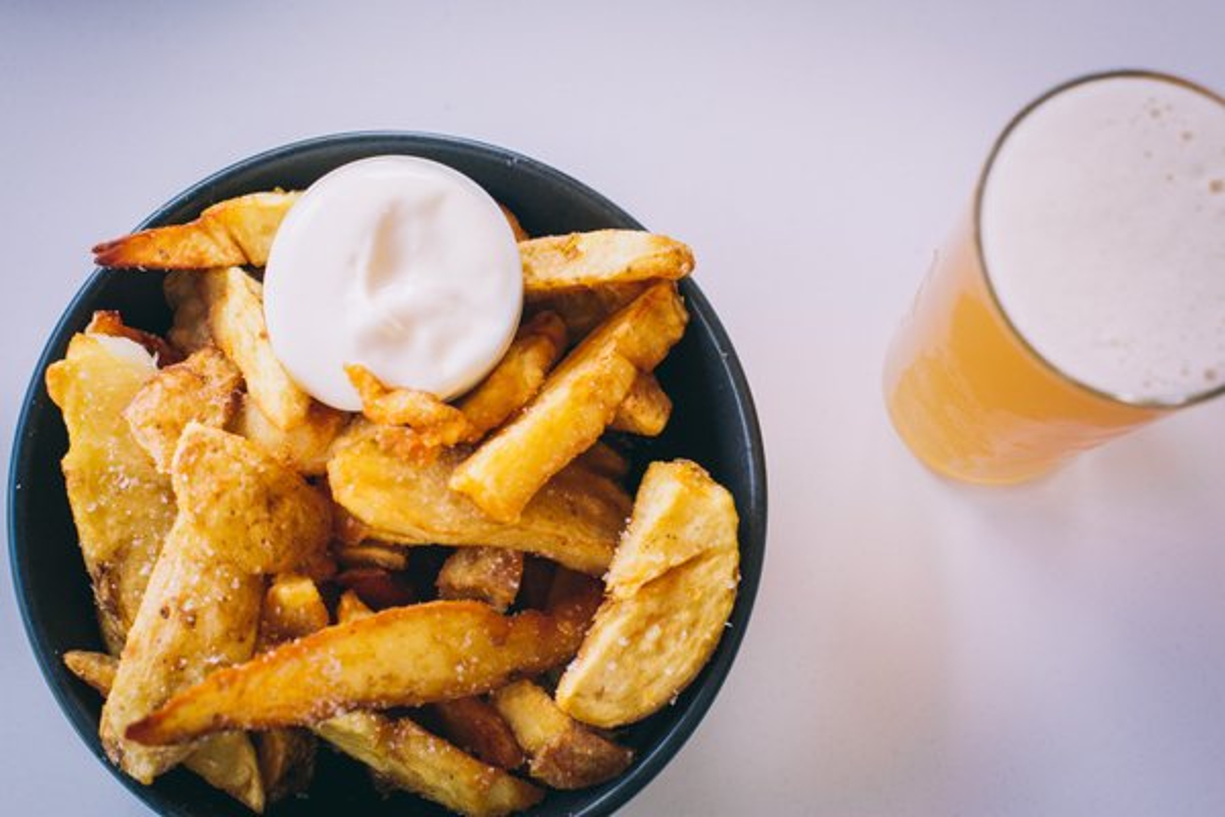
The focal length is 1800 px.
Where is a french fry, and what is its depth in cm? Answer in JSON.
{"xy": [372, 668], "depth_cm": 39.0}
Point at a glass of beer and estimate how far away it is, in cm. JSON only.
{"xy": [1072, 284], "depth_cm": 39.9}
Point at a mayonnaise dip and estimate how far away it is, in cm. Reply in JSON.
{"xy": [393, 280], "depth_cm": 41.6}
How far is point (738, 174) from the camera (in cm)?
50.7
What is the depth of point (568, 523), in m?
0.410
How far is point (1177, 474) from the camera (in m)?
0.494
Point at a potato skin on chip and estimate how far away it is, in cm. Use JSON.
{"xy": [658, 599], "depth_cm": 40.1}
